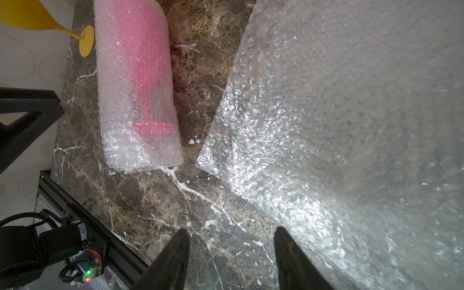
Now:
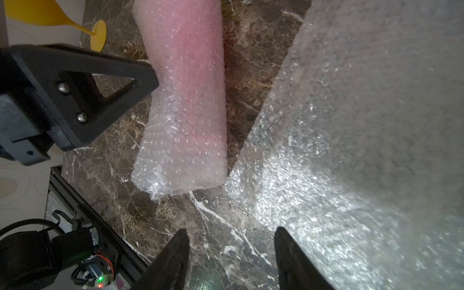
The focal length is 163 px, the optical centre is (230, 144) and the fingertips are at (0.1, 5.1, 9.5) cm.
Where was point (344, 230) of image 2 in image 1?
[302, 184]
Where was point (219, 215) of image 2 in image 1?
[199, 193]
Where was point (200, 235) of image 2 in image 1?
[183, 214]
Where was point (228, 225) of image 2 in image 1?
[207, 200]
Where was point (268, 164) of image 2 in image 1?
[237, 136]
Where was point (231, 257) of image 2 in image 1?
[211, 231]
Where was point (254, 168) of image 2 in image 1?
[224, 140]
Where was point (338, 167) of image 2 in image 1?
[297, 131]
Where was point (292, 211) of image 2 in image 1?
[260, 175]
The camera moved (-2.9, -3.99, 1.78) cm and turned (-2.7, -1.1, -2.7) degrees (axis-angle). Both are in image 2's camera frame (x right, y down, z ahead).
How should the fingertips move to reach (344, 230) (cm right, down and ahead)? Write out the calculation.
Match in image 1: (302, 184)
Lens distortion: small
Corrected for the turn = (302, 184) rotated by (2.7, 1.1, 2.7) degrees = (303, 180)
Disparity in y = 180 - 230 = -50 px
Pixels from centre = 180 - 144 = 36 px
Depth = (focal length × move down - pixels from centre × move ahead) / disparity = (163 × (-3.99) - 36 × 1.78) / (-50) = (-650.37 - 64.08) / (-50) = -714.45 / (-50) = 14.3 cm
Right of the camera ≈ 10.0 cm
Down from the camera ≈ 7.1 cm
Offset = (right, down, depth) - fingertips = (10.0, 7.1, 14.3) - (0.1, 5.1, 9.5) = (9.9, 2.0, 4.8) cm
Between the fingers? no
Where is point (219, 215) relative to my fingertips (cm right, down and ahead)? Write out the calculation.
Match in image 1: (199, 193)
Lens distortion: small
Corrected for the turn = (199, 193) rotated by (2.7, 1.1, 2.7) degrees = (201, 183)
Disparity in y = 183 - 215 = -32 px
Pixels from centre = 183 - 144 = 39 px
Depth = (focal length × move down - pixels from centre × move ahead) / disparity = (163 × (-3.99) - 39 × 1.78) / (-32) = (-650.37 - 69.42) / (-32) = -719.79 / (-32) = 22.5 cm
Right of the camera ≈ -1.6 cm
Down from the camera ≈ 9.3 cm
Offset = (right, down, depth) - fingertips = (-1.6, 9.3, 22.5) - (0.1, 5.1, 9.5) = (-1.7, 4.2, 13.0) cm
Between the fingers? no
